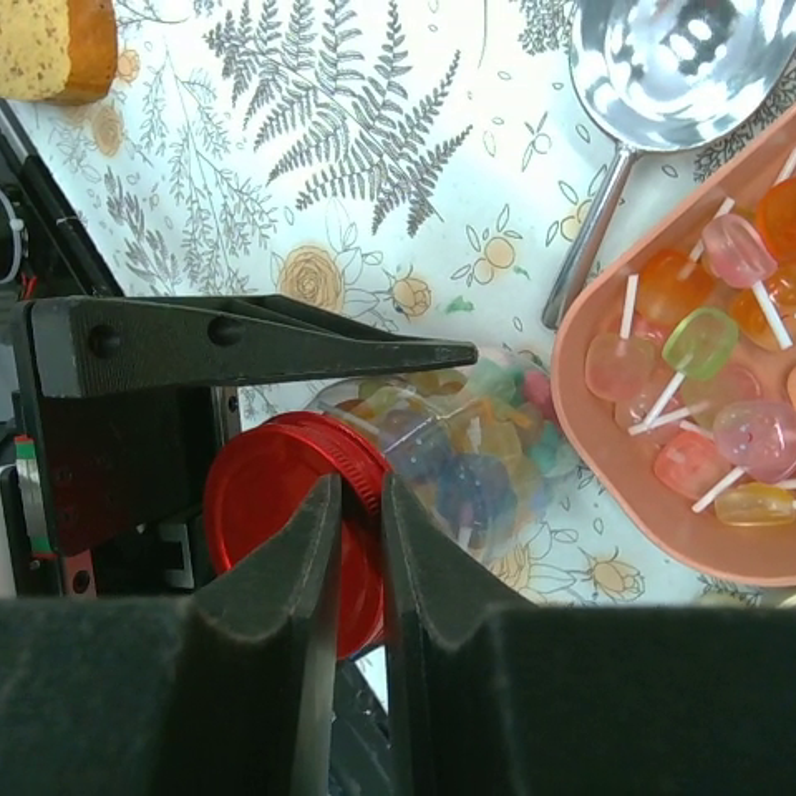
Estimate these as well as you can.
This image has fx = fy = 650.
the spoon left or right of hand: right
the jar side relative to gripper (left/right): right
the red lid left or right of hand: left
